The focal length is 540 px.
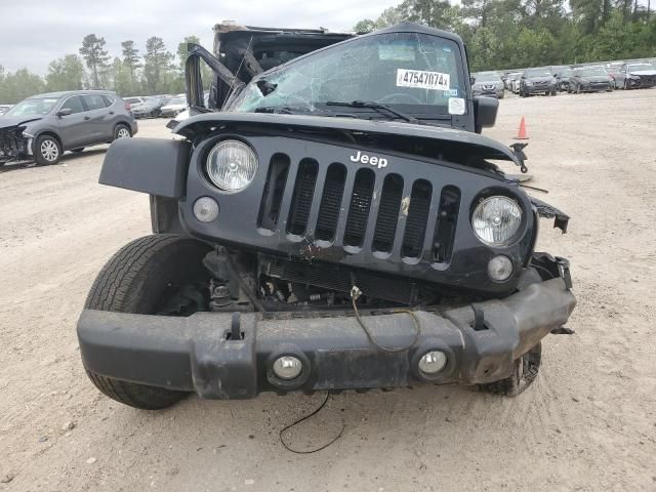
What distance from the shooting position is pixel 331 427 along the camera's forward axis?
2879 millimetres

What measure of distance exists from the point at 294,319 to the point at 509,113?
21.5 metres

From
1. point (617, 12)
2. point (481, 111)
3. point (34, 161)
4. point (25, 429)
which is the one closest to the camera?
point (25, 429)

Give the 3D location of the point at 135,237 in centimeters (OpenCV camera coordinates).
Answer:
(-226, -10, 639)

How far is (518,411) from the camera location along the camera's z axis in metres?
2.97

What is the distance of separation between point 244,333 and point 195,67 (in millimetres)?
3605

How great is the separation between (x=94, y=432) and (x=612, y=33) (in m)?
62.9

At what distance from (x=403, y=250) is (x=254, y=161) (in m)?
0.79

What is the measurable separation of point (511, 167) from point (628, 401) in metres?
8.53

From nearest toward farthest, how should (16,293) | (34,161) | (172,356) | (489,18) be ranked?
(172,356), (16,293), (34,161), (489,18)

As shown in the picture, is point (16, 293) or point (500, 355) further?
point (16, 293)

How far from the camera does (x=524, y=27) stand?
66.1 meters

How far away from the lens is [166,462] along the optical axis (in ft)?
8.64

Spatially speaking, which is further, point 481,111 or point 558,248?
point 558,248

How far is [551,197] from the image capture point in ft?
25.3

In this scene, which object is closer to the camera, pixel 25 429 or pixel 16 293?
pixel 25 429

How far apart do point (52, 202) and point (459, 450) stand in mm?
8212

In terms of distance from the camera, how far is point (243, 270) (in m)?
2.74

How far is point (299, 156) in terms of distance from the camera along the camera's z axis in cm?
242

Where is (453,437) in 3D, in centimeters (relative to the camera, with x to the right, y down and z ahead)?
(64, 98, 278)

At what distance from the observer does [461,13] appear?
2975 inches

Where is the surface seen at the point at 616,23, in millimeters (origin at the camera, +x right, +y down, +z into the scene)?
(28717, -22188, 54062)

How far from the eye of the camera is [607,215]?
6672mm
